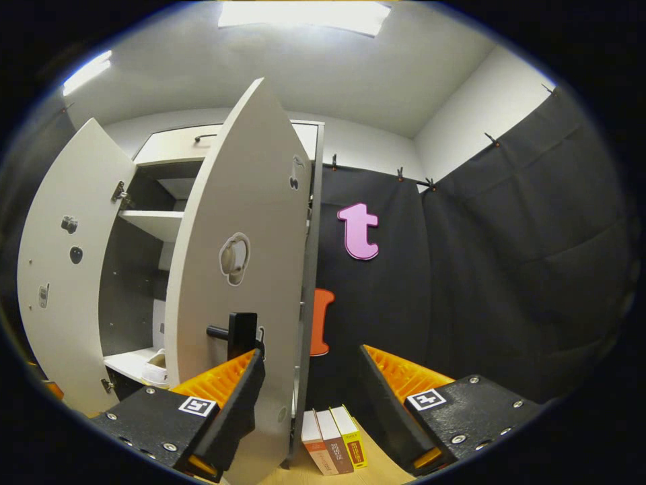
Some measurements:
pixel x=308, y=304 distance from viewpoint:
33.5 cm.
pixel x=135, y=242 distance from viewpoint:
44.5 cm.
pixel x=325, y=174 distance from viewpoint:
104.1 cm.
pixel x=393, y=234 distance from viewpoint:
94.1 cm.
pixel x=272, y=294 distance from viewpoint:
24.7 cm.
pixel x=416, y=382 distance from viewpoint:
8.1 cm.
